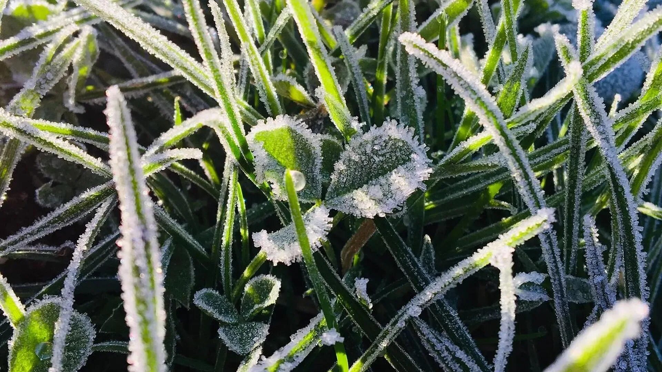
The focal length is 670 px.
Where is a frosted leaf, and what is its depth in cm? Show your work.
Position in the image: (614, 175)
Opposite edges: (564, 38), (646, 297)
Size in the image = √((646 − 564)² + (297 − 38)²) = 272 px
Physical size ≈ 4.7 cm
Distance = focal length × physical size ÷ size in the image = 670 × 4.7 ÷ 272 = 11.6 cm
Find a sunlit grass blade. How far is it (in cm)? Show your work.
Position in the image: (508, 150)
Opposite edges: (410, 33), (571, 332)
Size in the image = √((571 − 410)² + (332 − 33)²) = 340 px
Physical size ≈ 5.4 cm
Distance = focal length × physical size ÷ size in the image = 670 × 5.4 ÷ 340 = 10.6 cm
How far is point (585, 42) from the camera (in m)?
0.12
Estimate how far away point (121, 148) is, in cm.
8.9
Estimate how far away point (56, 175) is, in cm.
15.3
